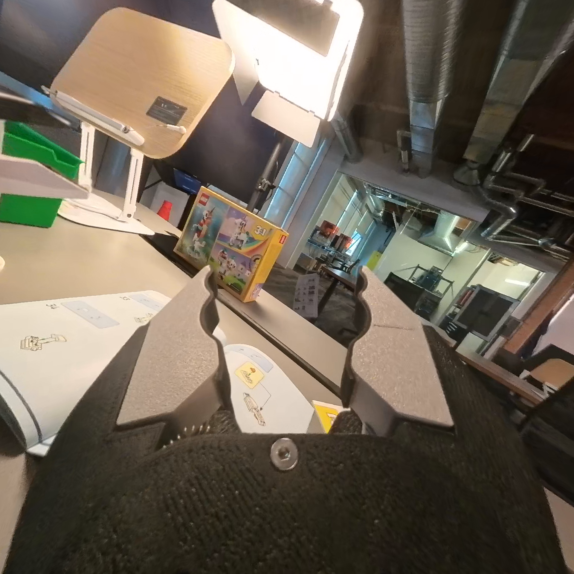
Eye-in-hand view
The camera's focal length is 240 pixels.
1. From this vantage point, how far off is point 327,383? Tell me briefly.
Roughly 0.310 metres from the viewpoint.
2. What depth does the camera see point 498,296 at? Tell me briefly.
1.551 metres.
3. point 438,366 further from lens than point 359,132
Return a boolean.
False
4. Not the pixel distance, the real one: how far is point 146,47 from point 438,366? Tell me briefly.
Somewhere around 0.673 metres.
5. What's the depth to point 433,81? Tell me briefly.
2.325 metres.
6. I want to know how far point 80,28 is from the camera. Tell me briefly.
0.993 metres from the camera.
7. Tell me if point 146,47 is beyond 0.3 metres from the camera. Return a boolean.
True
